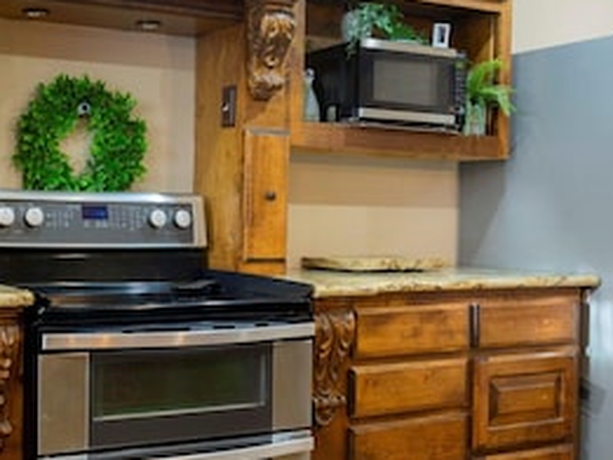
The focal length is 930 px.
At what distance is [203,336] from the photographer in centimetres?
227

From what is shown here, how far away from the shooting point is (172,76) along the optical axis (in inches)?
120

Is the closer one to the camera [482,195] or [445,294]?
[445,294]

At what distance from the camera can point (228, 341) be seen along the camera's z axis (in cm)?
233

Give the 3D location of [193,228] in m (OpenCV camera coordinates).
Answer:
(-0.36, 0.00, 2.96)

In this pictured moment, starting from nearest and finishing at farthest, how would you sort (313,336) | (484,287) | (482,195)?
(313,336)
(484,287)
(482,195)

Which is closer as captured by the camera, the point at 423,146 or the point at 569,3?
the point at 423,146

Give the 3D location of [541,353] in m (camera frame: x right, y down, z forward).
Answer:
(0.75, 0.40, 3.20)

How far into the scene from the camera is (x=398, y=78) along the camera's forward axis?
319 cm

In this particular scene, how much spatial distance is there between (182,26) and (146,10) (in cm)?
27

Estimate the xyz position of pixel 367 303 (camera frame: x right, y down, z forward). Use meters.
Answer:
(0.17, 0.22, 2.77)

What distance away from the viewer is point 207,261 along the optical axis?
298 centimetres

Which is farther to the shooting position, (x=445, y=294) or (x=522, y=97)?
(x=522, y=97)

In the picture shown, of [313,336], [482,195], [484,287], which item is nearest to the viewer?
[313,336]

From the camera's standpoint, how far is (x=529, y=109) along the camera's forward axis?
3.53m

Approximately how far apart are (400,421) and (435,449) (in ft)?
0.55

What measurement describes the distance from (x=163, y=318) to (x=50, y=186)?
0.71 metres

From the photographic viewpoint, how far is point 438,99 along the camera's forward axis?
10.8ft

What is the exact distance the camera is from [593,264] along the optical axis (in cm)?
330

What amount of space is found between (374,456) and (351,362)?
11.6 inches

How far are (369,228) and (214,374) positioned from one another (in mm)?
1392

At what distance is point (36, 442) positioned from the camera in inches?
82.0

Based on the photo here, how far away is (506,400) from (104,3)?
1.76 m
